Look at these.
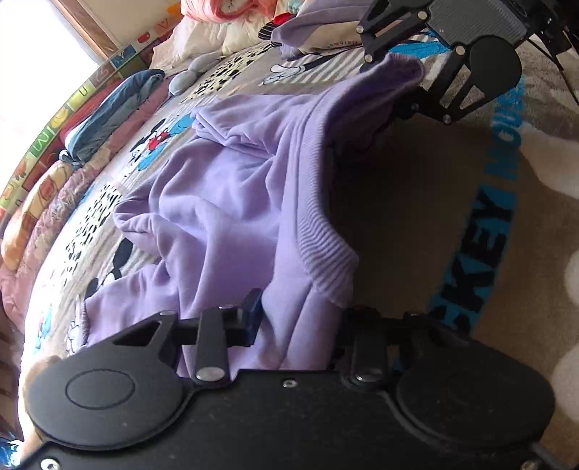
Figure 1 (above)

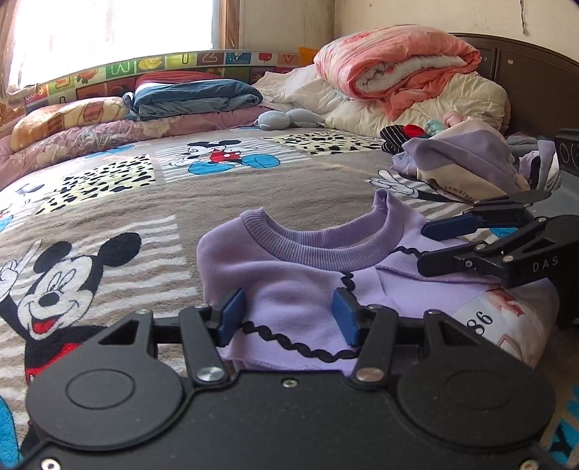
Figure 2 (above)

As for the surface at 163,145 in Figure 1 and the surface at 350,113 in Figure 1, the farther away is the surface at 163,145 in Figure 1.
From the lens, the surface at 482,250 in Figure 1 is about 137 millimetres away.
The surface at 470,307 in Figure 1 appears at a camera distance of 124 millimetres.
